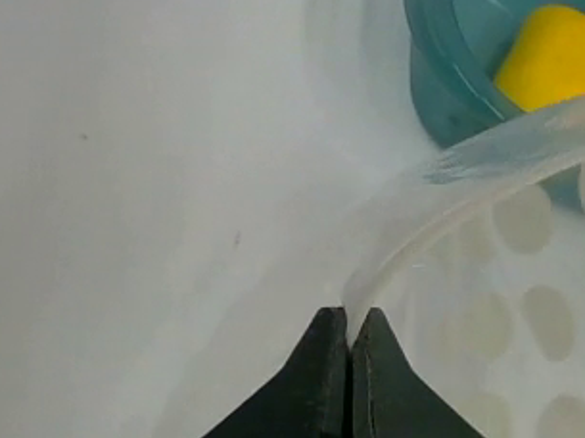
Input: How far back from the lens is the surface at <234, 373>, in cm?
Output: Around 33.9 cm.
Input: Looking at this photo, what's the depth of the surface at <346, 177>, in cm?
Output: Close to 39.5 cm.
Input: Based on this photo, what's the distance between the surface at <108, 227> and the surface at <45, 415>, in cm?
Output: Roughly 8.6 cm in a straight line.
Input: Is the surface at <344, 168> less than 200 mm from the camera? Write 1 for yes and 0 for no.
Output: 0
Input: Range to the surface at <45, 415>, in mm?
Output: The depth is 310 mm.
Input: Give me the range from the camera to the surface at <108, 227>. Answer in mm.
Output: Looks like 347 mm.
